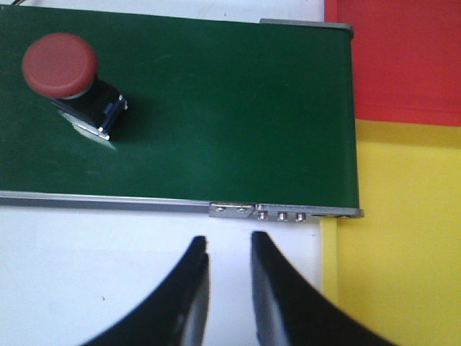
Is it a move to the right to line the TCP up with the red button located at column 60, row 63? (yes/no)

no

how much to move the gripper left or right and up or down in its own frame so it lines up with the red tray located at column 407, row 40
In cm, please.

right: 18.2 cm, up: 6.2 cm

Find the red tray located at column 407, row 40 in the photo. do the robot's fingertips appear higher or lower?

lower

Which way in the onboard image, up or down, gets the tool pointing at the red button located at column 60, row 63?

up

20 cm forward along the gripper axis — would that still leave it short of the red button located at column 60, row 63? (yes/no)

no

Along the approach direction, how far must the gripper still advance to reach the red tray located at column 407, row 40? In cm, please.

30.1 cm

